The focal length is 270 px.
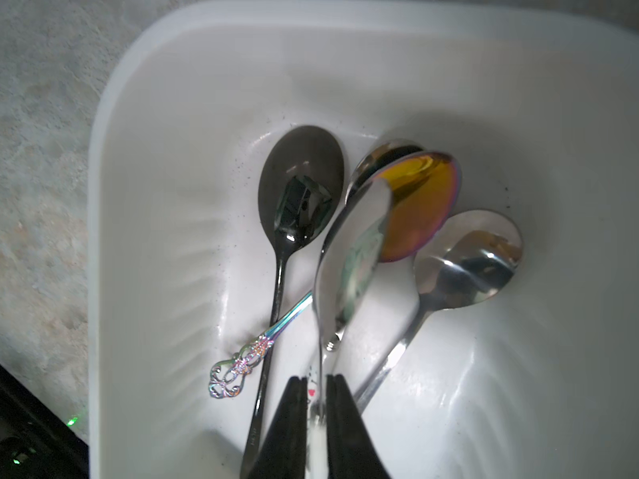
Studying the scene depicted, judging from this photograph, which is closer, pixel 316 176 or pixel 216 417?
pixel 316 176

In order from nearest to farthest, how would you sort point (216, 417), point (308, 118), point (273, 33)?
1. point (273, 33)
2. point (308, 118)
3. point (216, 417)

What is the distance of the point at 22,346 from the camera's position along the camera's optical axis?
203mm

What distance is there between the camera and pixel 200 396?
0.165m

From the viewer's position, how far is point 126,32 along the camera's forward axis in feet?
0.430

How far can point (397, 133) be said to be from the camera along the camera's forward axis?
109mm

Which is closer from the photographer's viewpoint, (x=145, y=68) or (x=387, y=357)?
(x=145, y=68)

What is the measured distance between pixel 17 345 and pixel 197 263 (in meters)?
0.197

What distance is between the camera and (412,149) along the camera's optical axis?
0.102 m

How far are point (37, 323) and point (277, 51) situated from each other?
256 millimetres

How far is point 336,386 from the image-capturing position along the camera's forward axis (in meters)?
0.086

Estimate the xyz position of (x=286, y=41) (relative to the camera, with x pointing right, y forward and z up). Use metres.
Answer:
(-0.009, 0.072, 0.050)

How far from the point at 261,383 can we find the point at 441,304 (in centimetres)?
10.3

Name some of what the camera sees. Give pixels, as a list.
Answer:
- white-handled spoon (353, 248)
- storage box (136, 232)

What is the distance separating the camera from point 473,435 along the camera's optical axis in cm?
13.1

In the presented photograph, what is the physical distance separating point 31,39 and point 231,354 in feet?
0.664

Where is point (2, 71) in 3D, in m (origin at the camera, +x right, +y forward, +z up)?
(-0.193, 0.155, 0.095)

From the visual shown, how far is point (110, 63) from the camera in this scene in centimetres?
13.7
